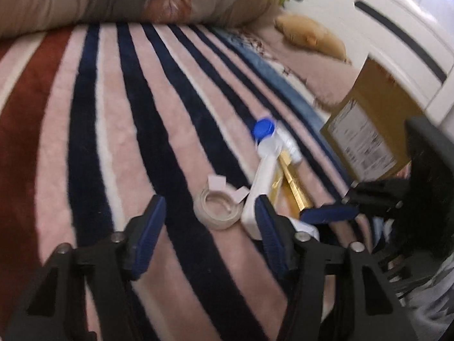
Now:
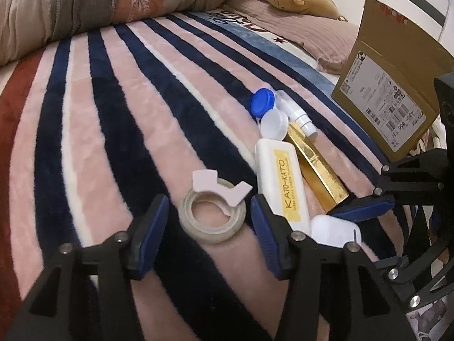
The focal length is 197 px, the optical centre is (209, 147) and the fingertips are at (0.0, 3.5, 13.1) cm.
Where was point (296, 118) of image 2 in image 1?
[288, 147]
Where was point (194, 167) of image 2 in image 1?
[206, 168]
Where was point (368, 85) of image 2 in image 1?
[352, 129]
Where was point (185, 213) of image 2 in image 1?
[201, 203]
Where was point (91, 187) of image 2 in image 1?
[125, 167]
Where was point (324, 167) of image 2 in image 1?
[299, 187]
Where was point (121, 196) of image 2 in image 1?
[148, 178]
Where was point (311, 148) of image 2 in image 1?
[292, 172]
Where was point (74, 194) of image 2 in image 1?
[109, 169]
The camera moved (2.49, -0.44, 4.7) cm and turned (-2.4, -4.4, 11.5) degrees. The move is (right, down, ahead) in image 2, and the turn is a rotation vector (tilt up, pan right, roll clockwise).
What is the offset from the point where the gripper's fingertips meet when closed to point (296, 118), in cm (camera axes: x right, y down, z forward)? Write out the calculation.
Same point in image 1: (288, 147)
Lens distortion: small
With the camera's turn undone = (288, 147) rotated by (2.4, 4.4, -11.5) degrees = (304, 121)
Shift in x = 304 - 296 = 8 px, too small to triangulate
Depth ≈ 17.7 cm
Right of the camera ≈ 8.4 cm
Down from the camera ≈ -2.8 cm
Offset = (right, down, depth) - fingertips = (8.4, -2.8, 17.7) - (0.0, 3.5, 13.1) = (8.4, -6.3, 4.6) cm
Is that point where the fingertips would close? no
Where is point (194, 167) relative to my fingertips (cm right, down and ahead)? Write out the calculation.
Same point in image 1: (206, 168)
Lens distortion: small
With the camera's turn undone = (206, 168) rotated by (2.4, 4.4, -11.5) degrees = (224, 158)
Shift in x = 224 - 194 = 30 px
Pixels from centre = 224 - 209 = 15 px
Depth = (focal length · move right - pixels from centre · move ahead) / shift = (197 · 2.49 - 15 · 4.7) / 30 = (490.53 - 70.5) / 30 = 420.03 / 30 = 14.0 cm
Right of the camera = (x - centre x) · depth / focal length = (194 - 209) · 14.0 / 197 = -1.1 cm
Down from the camera = (y - centre y) · depth / focal length = (167 - 147) · 14.0 / 197 = 1.4 cm
Offset = (right, down, depth) - fingertips = (-1.1, 1.4, 14.0) - (0.0, 3.5, 13.1) = (-1.1, -2.1, 0.9) cm
Is that point where the fingertips would close? maybe
